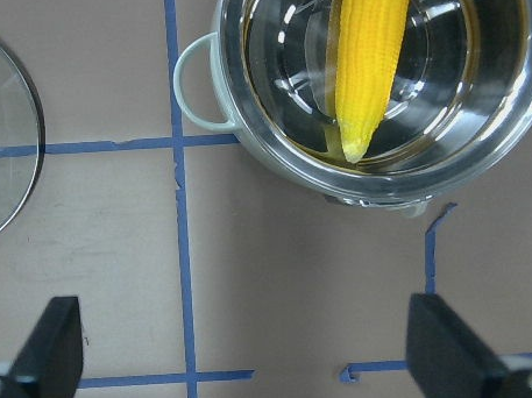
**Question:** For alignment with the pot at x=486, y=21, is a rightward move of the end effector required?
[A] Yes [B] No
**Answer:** [A] Yes

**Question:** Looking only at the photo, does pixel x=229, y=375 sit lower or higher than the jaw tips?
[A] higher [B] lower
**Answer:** [B] lower

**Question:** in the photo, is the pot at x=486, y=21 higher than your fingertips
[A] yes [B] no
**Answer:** [A] yes

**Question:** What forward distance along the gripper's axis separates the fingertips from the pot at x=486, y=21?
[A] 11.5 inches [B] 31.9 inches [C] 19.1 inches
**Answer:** [A] 11.5 inches

